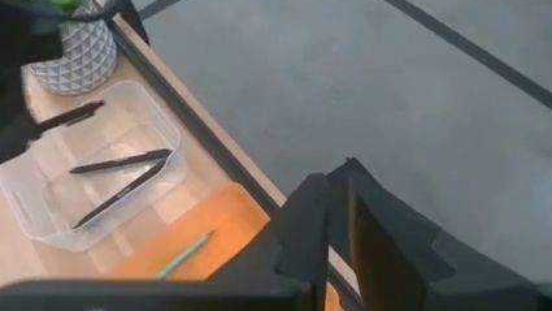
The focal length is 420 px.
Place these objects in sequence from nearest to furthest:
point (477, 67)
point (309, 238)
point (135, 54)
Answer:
point (309, 238) < point (135, 54) < point (477, 67)

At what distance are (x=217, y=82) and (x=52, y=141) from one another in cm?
115.0

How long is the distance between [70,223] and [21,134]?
27.0 centimetres

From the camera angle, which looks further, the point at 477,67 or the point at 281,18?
the point at 281,18

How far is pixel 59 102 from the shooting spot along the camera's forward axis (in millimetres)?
643

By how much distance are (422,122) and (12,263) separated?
1.372 metres

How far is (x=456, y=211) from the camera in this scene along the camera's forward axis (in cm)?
137.9

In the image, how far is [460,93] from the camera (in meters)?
1.607

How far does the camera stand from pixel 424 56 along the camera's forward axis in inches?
67.40

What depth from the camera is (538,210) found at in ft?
4.457

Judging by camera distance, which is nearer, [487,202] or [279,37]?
[487,202]

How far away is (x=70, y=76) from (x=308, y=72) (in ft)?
3.960

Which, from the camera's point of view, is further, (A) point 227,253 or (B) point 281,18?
(B) point 281,18

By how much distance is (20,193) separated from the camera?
1.880ft

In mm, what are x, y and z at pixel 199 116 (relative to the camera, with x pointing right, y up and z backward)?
(-109, 56, -602)

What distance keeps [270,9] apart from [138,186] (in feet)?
5.046

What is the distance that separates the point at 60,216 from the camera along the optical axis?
0.552 metres

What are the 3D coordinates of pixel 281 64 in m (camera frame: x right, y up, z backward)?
(0.023, 0.383, -1.745)

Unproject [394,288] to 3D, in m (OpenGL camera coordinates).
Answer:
(0.020, -0.023, -0.072)

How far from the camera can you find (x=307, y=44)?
178.7 centimetres

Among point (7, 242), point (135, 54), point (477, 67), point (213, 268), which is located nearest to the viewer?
point (213, 268)

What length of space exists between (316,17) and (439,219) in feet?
3.388

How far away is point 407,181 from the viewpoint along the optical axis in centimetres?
144.5
